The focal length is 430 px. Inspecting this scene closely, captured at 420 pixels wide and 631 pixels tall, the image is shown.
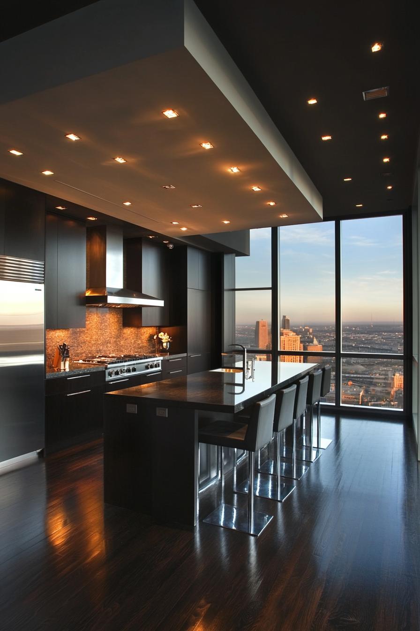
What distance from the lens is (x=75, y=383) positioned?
504cm

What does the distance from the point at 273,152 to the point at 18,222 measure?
8.72ft

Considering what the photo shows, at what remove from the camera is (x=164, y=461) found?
3115mm

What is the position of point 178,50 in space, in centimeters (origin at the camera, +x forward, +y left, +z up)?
(206, 15, 128)

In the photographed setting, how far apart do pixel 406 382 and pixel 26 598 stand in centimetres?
606

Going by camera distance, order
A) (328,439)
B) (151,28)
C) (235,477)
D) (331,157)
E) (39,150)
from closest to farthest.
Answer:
(151,28) < (39,150) < (235,477) < (331,157) < (328,439)

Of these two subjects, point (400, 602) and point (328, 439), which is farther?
point (328, 439)

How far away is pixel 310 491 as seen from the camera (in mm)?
3688

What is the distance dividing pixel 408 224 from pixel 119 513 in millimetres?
5914

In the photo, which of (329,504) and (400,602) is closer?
(400,602)

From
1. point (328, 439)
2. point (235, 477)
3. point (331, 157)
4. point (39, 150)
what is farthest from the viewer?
point (328, 439)

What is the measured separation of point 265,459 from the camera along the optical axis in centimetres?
459

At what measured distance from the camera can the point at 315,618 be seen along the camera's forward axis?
2090mm

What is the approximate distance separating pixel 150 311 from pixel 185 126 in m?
4.54

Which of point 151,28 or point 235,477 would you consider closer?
point 151,28

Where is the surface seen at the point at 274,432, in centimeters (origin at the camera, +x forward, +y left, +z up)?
(355, -54, -97)

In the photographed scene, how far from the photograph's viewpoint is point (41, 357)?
457 centimetres

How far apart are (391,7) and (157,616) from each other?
11.2ft

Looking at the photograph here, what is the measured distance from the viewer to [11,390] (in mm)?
4234

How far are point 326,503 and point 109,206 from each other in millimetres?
3598

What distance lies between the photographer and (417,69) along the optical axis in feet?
9.55

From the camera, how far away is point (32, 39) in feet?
8.13

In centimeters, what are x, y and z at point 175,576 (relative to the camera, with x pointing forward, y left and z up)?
(243, 20, -148)
